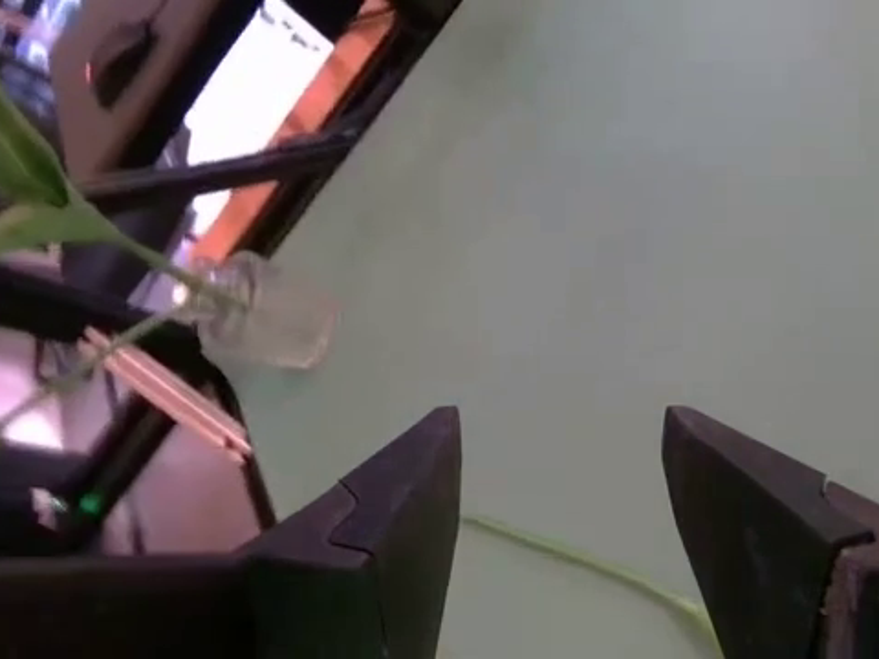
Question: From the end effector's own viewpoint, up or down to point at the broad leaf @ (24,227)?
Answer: Up.

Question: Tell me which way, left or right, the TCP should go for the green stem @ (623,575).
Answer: Right.

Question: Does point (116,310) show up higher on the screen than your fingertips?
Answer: Yes.

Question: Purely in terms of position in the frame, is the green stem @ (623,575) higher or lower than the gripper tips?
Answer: Lower.

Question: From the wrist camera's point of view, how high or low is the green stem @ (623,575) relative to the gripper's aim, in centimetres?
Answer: 14.6 cm down.

